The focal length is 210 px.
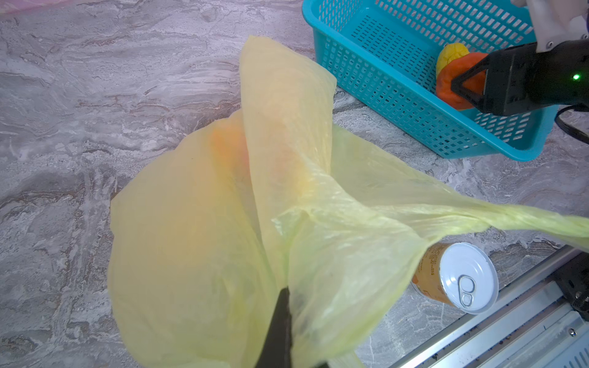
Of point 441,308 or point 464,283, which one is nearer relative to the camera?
point 464,283

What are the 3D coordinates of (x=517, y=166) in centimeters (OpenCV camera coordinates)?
(40.2, -2.4, 36.9)

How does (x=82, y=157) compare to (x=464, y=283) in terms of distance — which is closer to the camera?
(x=464, y=283)

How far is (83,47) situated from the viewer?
352mm

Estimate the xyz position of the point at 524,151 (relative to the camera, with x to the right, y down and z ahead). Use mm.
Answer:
(285, -33, 253)

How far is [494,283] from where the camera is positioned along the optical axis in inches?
9.83

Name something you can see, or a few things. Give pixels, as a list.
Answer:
- fruit (229, 148)
- plastic bag (197, 223)

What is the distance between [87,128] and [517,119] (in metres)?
0.638

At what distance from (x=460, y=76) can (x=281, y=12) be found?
13.23 inches

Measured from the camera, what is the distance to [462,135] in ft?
0.926

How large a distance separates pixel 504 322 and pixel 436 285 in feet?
0.507

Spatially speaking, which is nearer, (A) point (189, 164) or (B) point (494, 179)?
(A) point (189, 164)

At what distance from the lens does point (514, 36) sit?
13.61 inches

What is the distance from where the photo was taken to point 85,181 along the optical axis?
296 mm

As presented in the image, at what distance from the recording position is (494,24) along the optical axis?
34.9 centimetres

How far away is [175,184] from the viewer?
29.2 cm

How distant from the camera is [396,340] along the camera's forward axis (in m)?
0.280

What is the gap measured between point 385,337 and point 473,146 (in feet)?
0.901
